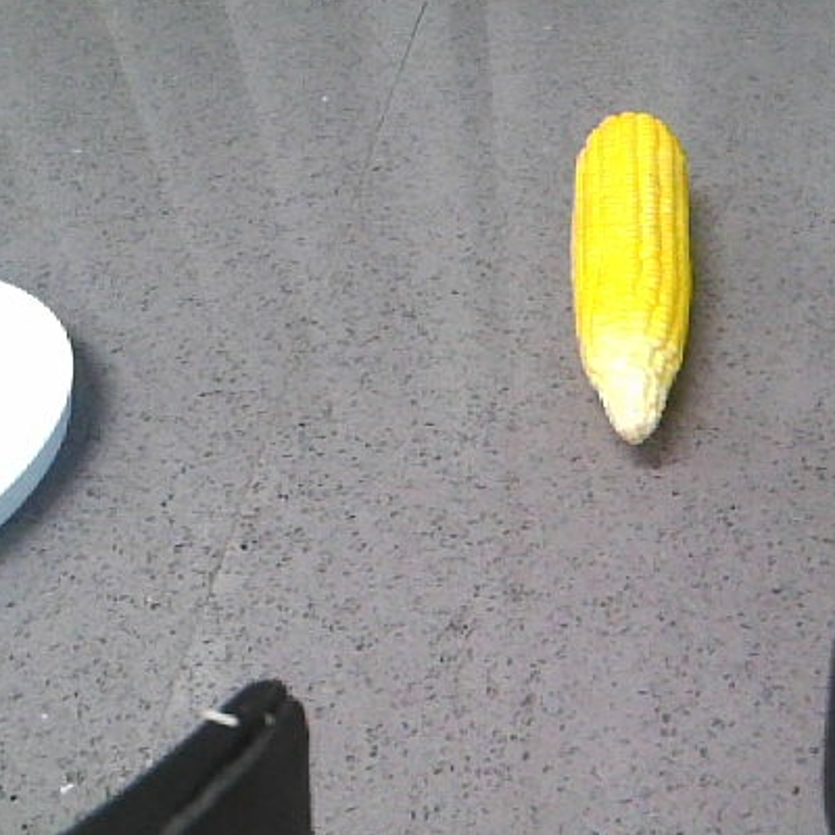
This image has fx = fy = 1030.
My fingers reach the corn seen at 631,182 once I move 2.7 centimeters to the right, 3.2 centimeters up and 33.7 centimeters forward.
